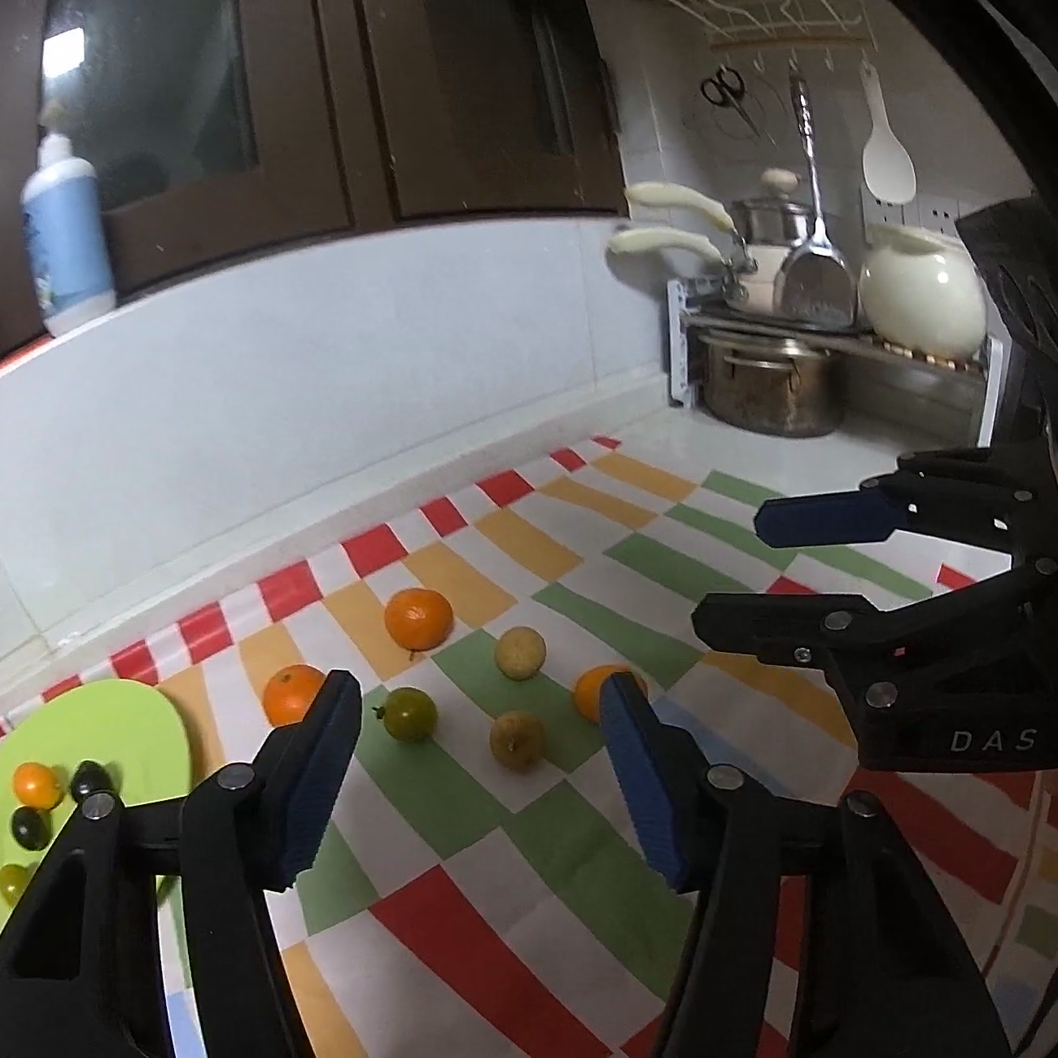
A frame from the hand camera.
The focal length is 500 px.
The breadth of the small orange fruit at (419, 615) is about 4.1 centimetres.
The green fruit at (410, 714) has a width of 2.8 centimetres.
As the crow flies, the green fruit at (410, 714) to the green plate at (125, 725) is 19.7 centimetres.
